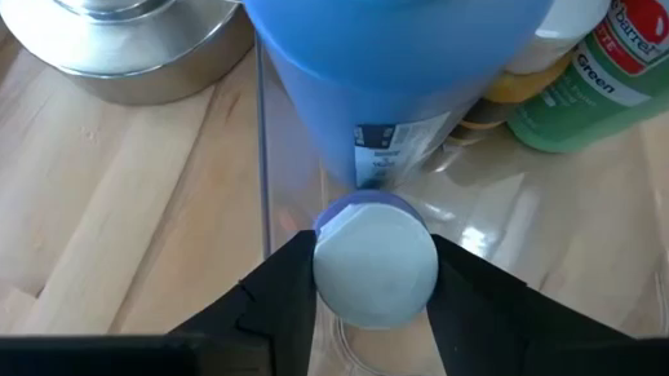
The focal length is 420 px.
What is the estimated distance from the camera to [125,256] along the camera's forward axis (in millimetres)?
201

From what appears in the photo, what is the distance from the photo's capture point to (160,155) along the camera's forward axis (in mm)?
206

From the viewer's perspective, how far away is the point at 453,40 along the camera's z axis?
0.182 feet

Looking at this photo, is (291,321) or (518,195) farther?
(518,195)

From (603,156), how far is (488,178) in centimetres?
5.4

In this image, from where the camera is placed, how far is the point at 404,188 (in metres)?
0.195

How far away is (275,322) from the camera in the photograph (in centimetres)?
6.2

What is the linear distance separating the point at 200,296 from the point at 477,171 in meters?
0.142

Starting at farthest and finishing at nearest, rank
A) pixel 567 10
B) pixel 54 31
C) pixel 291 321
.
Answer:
pixel 54 31
pixel 567 10
pixel 291 321

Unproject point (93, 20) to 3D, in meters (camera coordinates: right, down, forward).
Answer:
(-0.102, -0.071, 0.174)

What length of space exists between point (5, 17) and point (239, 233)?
0.139 metres

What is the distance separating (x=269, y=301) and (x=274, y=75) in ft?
0.518

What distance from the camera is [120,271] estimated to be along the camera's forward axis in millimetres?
200

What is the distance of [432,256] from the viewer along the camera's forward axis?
0.090m

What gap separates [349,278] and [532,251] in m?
0.132

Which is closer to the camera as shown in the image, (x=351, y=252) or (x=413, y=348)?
(x=351, y=252)

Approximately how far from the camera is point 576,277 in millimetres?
186

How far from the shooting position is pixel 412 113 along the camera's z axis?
6.8 centimetres

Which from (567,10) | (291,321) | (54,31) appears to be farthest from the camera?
(54,31)

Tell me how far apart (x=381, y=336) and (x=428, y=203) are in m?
0.064

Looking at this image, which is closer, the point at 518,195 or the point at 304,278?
the point at 304,278

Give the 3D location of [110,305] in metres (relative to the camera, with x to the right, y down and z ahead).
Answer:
(-0.107, 0.056, 0.198)

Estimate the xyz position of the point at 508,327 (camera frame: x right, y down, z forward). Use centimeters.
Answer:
(2.7, 2.1, 6.4)
